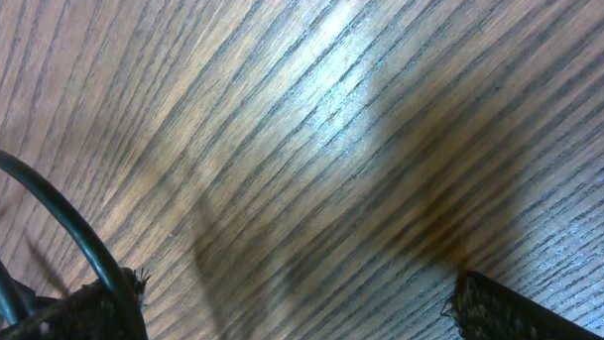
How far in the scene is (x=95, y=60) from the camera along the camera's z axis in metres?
0.117

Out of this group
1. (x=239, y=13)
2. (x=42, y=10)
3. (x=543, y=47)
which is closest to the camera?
(x=543, y=47)

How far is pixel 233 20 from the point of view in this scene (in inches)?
3.89

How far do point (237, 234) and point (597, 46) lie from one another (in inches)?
4.48

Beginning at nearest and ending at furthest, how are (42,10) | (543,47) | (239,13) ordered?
(543,47)
(239,13)
(42,10)

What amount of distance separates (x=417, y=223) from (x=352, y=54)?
0.053 m

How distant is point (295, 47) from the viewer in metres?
0.095

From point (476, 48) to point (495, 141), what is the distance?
2.5 cm

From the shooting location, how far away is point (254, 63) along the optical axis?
10.0 centimetres

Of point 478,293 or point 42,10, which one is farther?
point 42,10

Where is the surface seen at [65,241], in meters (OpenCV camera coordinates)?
(-0.105, 0.032, 0.143)

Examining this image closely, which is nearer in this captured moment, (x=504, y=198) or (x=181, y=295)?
(x=504, y=198)

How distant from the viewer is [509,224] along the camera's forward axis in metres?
0.088

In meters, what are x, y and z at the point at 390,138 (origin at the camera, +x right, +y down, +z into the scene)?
(0.026, -0.009, 0.093)

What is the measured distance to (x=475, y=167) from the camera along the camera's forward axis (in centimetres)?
8.8

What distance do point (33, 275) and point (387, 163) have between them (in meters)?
0.173

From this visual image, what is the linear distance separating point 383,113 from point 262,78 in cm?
3.8

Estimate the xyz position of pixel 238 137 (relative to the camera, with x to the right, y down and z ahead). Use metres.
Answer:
(-0.021, -0.011, 0.107)

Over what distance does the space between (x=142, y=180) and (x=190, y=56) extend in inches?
2.00

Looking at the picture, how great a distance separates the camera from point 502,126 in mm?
84

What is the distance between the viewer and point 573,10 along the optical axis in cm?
7.4

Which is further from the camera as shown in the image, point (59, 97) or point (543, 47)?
point (59, 97)

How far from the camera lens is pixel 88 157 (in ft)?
0.420
